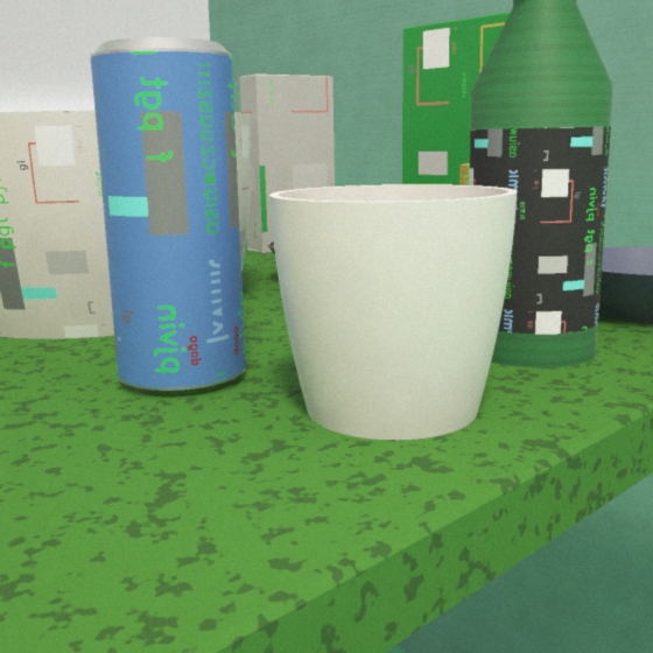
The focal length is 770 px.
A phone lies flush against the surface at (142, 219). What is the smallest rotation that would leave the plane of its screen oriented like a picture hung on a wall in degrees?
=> 0°.
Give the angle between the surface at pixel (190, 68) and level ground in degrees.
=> 90°.
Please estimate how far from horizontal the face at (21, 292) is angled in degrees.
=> 79°.
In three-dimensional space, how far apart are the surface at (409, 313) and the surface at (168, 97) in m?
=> 0.119 m.
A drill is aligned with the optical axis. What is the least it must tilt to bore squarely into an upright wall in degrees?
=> 14°.
